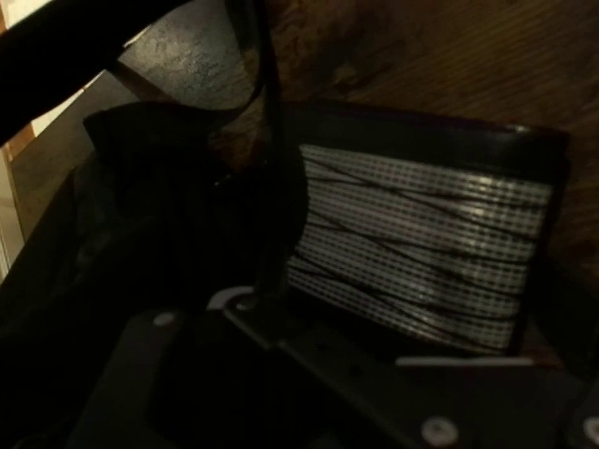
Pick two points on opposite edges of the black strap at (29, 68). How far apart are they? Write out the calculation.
Physical size ≈ 4.6 cm
Endpoints: (2, 34), (57, 104)
Apparent size = √((57 - 2)² + (104 - 34)²) = 89 px
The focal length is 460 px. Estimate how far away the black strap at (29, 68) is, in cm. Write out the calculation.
Depth = focal length · physical size / apparent size = 460 · 4.6 / 89 = 23.8 cm
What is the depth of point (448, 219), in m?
0.14
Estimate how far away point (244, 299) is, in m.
0.12
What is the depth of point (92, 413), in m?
0.08
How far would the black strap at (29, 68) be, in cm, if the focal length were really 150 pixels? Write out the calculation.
Depth = focal length · physical size / apparent size = 150 · 4.6 / 89 = 7.8 cm
